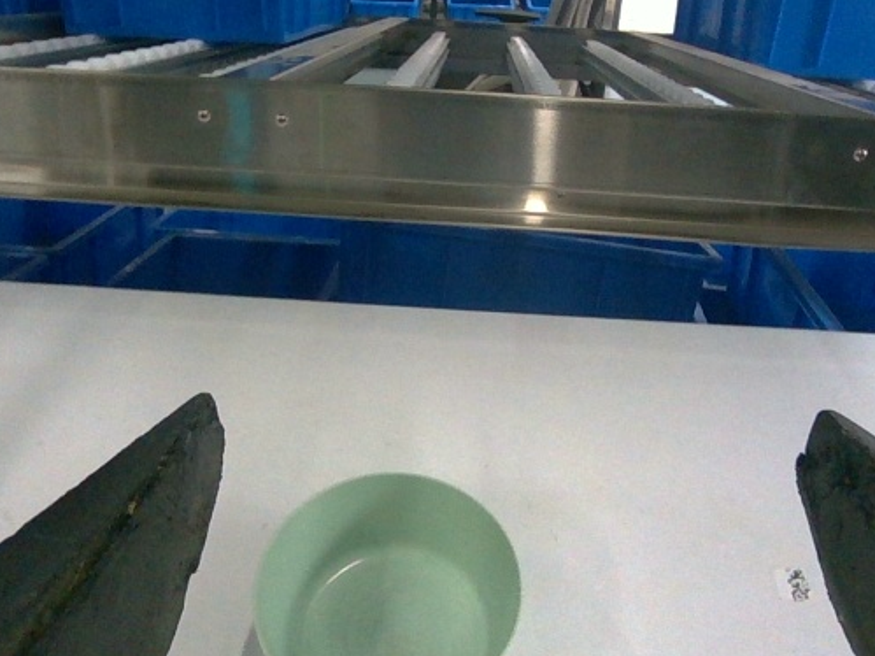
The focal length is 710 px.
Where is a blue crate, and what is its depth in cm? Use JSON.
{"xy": [832, 4], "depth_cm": 87.4}
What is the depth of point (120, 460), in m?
0.08
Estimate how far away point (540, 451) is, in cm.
45.3
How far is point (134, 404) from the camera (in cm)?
46.9
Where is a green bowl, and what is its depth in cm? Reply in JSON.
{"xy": [390, 577], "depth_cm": 36.8}
